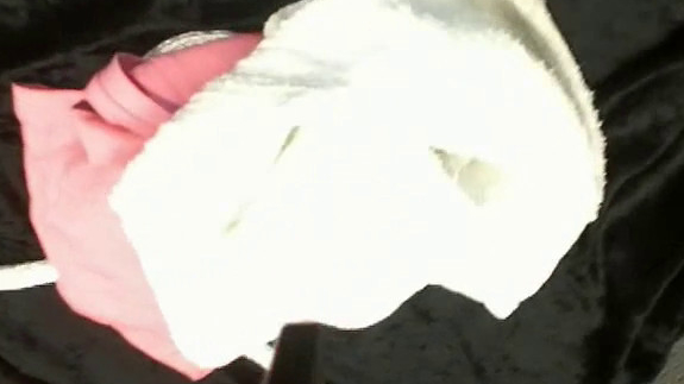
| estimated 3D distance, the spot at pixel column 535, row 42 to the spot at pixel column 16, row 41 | 23.9 centimetres |
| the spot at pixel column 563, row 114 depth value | 37.2 centimetres |
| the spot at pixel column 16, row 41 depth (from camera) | 42.0 centimetres |
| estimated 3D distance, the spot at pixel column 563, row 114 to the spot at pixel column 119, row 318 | 26.2 centimetres |
